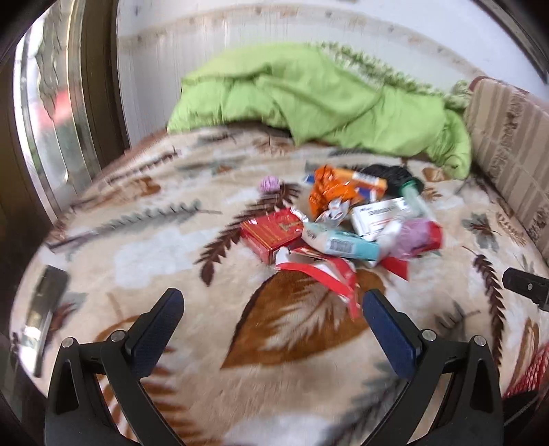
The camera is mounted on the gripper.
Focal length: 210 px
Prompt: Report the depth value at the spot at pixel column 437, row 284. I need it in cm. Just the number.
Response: 19.8

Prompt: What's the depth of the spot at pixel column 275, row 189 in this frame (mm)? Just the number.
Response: 335

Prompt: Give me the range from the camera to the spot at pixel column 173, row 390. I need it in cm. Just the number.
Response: 11.5

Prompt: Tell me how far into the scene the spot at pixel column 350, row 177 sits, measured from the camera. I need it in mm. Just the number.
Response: 309

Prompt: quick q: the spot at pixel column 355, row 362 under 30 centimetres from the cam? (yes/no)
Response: Yes.

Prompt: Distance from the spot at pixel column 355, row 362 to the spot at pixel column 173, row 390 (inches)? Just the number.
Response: 5.9

